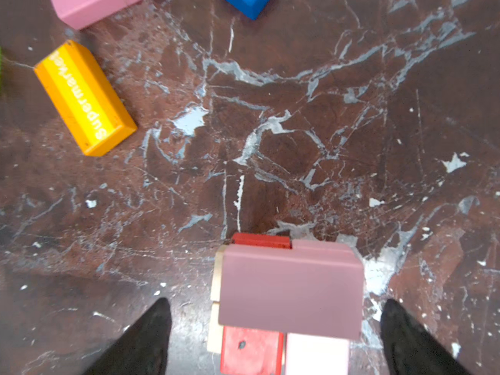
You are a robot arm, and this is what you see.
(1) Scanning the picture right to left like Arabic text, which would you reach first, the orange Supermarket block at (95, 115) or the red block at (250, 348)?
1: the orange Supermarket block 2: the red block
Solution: 2
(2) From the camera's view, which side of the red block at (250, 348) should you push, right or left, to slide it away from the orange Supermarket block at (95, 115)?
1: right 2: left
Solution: 2
